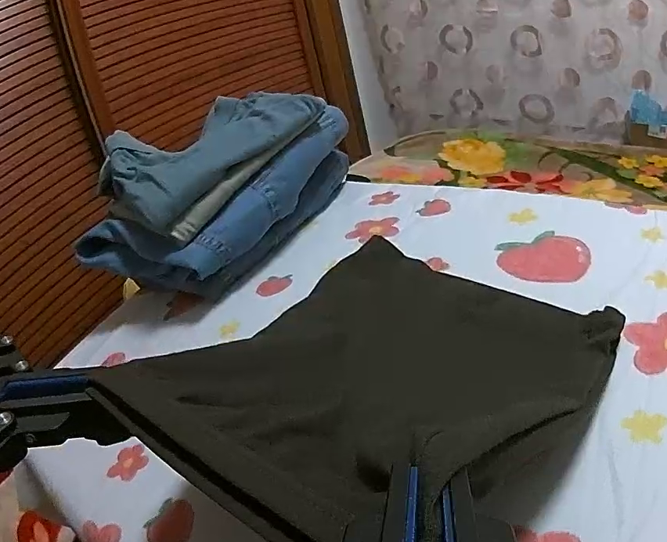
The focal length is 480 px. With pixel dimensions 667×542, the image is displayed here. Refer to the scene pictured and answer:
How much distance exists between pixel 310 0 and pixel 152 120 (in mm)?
648

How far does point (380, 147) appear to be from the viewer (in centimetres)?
254.6

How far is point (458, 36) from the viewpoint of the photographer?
2010 mm

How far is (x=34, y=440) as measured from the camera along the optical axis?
177mm

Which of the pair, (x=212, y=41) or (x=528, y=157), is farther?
(x=528, y=157)

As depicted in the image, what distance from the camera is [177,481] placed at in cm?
27.7

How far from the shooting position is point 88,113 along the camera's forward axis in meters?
0.888

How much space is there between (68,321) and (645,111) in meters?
2.024

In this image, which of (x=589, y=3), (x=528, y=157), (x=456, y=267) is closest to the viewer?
(x=456, y=267)

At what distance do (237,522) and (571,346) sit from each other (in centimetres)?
22.0

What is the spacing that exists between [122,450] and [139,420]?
178mm

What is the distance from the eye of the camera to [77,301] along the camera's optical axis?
928 mm

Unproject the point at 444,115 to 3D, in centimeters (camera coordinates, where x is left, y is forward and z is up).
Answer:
(-50.2, 227.9, 76.6)

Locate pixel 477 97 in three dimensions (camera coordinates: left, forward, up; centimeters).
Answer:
(-61.9, 212.0, 82.0)

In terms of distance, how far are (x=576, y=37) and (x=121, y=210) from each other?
1932 mm

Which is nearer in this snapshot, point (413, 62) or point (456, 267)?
point (456, 267)

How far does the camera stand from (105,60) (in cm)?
88.0

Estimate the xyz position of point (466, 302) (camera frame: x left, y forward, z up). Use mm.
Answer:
(-89, 324, -21)

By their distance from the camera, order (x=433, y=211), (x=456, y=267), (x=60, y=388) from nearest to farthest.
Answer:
(x=60, y=388) < (x=456, y=267) < (x=433, y=211)

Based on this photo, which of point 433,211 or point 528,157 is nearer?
point 433,211

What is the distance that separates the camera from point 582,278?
361mm

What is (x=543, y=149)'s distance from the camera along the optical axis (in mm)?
1329

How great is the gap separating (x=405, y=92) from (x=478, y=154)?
1108mm
